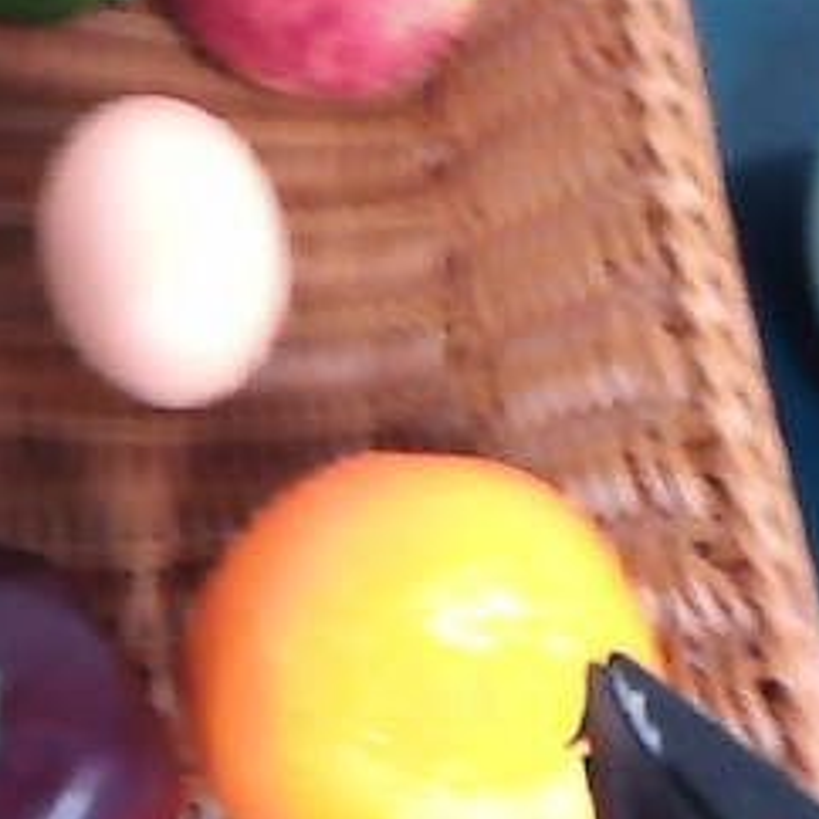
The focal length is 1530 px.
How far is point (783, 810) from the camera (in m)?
0.10
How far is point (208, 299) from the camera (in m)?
0.27
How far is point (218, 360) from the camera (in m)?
0.27
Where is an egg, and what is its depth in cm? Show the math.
Location: (160, 218)
Edge pixels: (164, 96), (164, 404)
Size in pixels = 404 - 96 = 308 px
Real size ~ 5.8 cm
Depth = focal length * real size / size in pixels = 1530 * 5.8 / 308 = 28.8 cm
